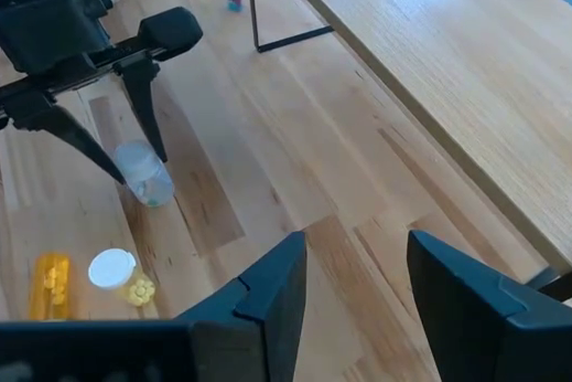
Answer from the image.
[INFO] measured fingertip distance to the bluish bottle at 146,174: 9.4 in
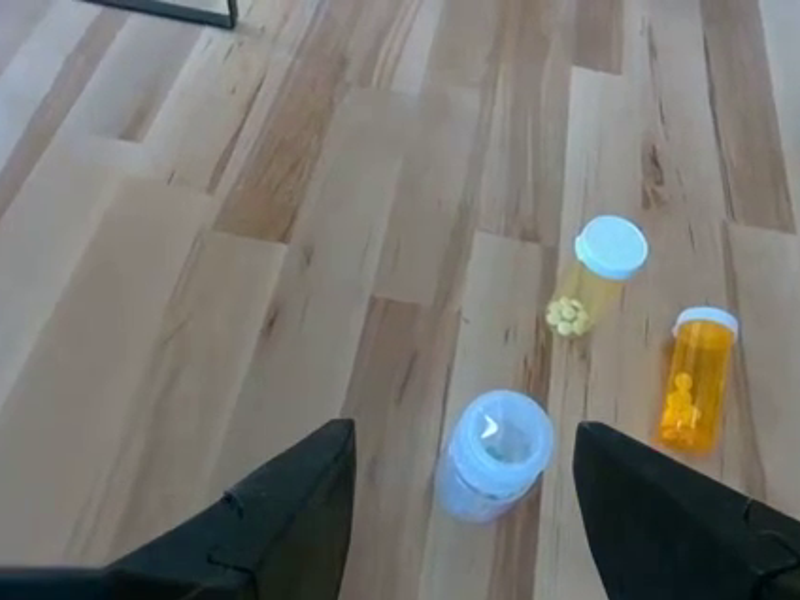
[INFO] measured fingertip distance to the bluish bottle at 495,453: 3.8 in
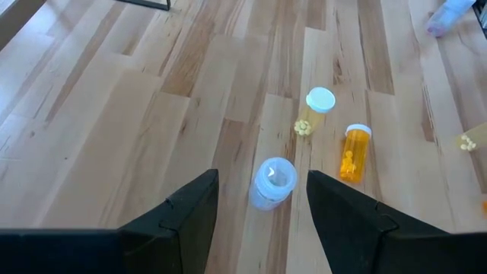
[INFO] measured fingertip distance to the bluish translucent bottle at 273,183: 3.8 in
